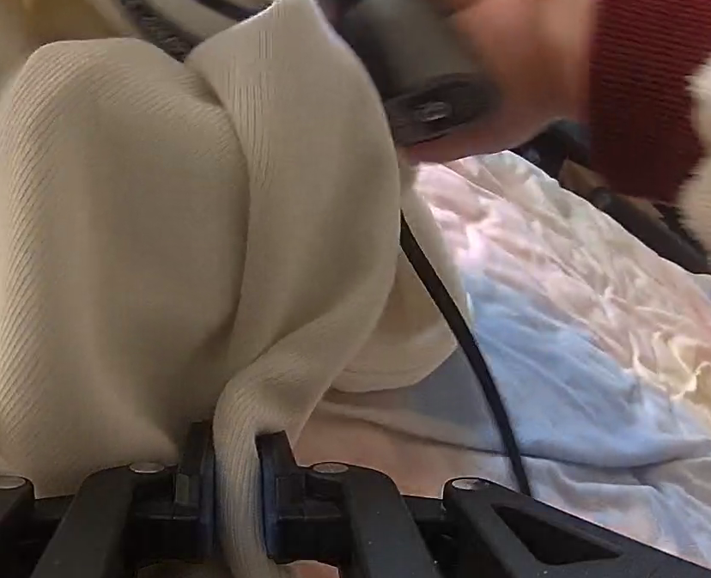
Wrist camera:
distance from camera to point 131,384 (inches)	4.3
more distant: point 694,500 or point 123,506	point 694,500
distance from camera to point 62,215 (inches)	3.7
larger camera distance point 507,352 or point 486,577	point 507,352
